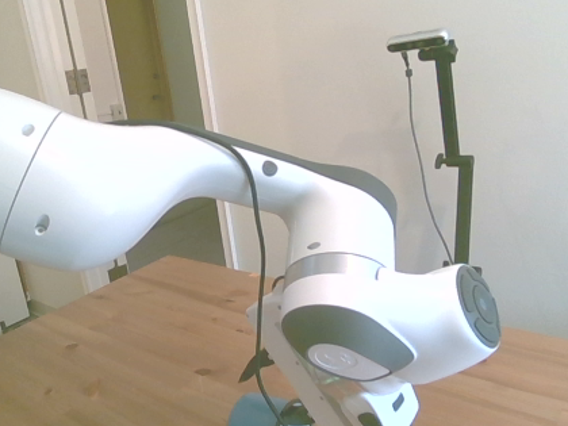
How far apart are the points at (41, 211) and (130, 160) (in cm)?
6.9
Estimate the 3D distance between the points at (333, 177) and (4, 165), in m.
0.27
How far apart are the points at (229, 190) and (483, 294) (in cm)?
22.5
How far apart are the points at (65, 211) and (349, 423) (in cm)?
38.4
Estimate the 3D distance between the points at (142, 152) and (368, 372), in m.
0.25
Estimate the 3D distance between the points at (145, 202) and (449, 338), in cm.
25.2
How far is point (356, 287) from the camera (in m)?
0.41
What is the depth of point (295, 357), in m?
0.58
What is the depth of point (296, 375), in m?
0.58
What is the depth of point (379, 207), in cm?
46.9
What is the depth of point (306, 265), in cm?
43.3
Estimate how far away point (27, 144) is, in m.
0.34
